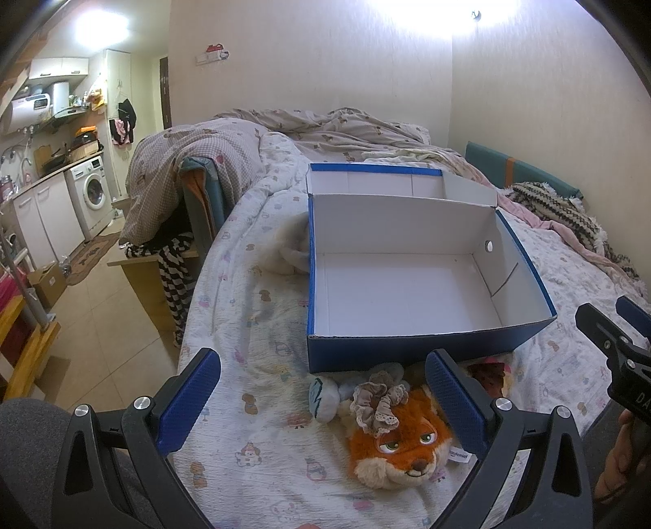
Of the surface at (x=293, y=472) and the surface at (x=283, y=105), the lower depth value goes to the surface at (x=293, y=472).
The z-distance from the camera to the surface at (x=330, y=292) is 399 mm.
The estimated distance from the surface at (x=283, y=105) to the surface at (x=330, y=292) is 1580 mm.
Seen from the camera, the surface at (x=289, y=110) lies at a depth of 1396 mm.
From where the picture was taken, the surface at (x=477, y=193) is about 429 mm away.
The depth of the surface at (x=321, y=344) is 232 mm.
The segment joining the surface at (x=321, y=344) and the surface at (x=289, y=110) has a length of 1667 mm.
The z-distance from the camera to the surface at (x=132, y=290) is 1156 mm.
